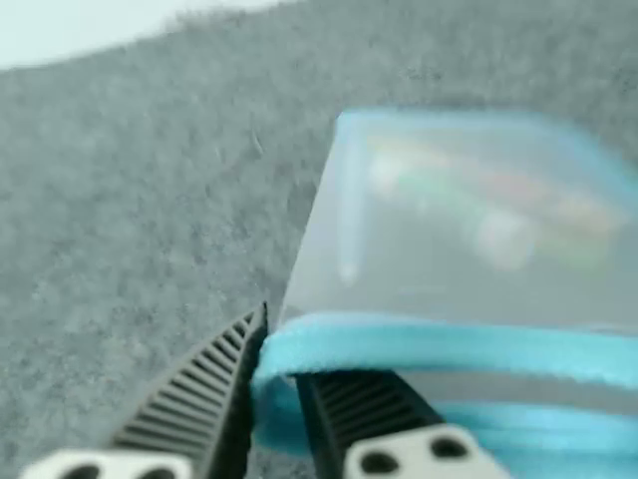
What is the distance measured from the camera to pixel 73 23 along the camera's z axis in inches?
14.43

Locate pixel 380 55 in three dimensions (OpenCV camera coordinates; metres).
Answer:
(0.046, -0.140, 0.336)

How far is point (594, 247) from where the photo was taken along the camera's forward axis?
19.1 cm

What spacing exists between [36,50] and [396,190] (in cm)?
33.9

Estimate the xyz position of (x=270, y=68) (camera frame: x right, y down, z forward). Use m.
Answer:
(-0.035, -0.131, 0.337)

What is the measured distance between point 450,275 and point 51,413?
0.18m

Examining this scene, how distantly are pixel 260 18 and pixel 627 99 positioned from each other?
277 millimetres

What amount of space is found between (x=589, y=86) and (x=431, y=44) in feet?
0.37

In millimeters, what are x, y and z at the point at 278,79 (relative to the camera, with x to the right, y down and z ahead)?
(-29, -120, 328)

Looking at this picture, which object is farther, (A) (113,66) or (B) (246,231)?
(A) (113,66)

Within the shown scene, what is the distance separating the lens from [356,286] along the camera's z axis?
183 mm

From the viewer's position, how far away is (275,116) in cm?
29.6

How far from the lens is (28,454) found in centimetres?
18.7

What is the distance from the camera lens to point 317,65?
335 millimetres

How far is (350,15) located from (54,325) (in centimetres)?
31.3

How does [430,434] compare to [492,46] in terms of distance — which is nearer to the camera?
[430,434]

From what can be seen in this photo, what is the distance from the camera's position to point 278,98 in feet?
1.03

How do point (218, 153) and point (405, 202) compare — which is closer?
point (405, 202)

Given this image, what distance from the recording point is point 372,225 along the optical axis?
198mm

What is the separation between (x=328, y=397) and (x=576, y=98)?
0.932 ft

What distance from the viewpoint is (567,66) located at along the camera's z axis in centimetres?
30.3

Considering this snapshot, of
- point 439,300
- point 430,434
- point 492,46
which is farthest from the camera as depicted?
point 492,46

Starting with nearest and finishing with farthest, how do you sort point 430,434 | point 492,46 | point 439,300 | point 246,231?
point 430,434, point 439,300, point 246,231, point 492,46
